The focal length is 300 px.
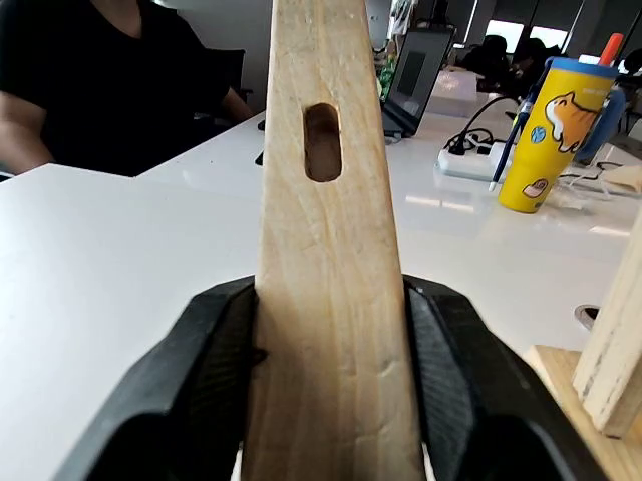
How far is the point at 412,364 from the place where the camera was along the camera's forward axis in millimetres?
73

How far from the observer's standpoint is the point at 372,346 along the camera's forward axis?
2.90 inches

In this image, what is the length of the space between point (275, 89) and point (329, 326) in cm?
8.0

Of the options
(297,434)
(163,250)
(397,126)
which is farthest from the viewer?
(397,126)

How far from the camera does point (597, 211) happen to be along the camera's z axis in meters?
0.538

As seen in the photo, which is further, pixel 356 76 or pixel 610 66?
pixel 610 66

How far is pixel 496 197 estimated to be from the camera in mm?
544

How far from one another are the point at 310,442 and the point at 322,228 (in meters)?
0.052

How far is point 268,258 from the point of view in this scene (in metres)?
0.083

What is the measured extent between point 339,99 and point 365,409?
92mm

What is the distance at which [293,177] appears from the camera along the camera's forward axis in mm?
90

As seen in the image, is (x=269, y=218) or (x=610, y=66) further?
(x=610, y=66)

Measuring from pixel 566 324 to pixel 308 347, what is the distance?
32.6 cm

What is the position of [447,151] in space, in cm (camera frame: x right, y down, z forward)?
(26.4, -24.4, 66.8)

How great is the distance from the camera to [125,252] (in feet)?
1.048

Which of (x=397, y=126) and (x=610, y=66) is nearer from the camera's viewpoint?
(x=610, y=66)

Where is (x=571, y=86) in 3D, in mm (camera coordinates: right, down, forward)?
(326, -236, 404)

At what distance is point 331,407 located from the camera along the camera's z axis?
0.226 ft

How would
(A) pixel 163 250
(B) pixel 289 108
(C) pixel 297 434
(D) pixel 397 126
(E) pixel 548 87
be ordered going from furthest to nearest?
(D) pixel 397 126, (E) pixel 548 87, (A) pixel 163 250, (B) pixel 289 108, (C) pixel 297 434

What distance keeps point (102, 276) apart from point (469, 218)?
47.1cm

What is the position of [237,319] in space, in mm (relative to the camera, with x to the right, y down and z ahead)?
(-21, 13, 69)

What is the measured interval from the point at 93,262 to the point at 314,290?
1.041ft

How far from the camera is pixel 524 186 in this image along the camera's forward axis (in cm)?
49.0
